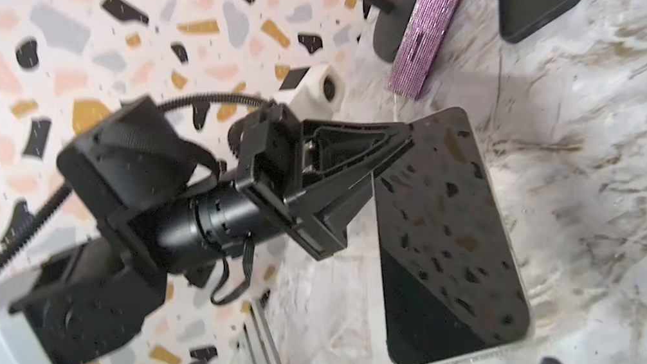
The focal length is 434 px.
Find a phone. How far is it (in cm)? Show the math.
Position in the image: (447, 234)
Edge pixels: (404, 155), (466, 356)
Apparent size = √((466 − 404)² + (356 − 155)²) = 210 px
Real size ≈ 11.5 cm
Depth = focal length × real size ÷ apparent size = 434 × 11.5 ÷ 210 = 23.8 cm
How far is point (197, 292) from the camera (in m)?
0.68
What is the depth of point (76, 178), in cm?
28.0
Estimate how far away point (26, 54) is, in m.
0.56
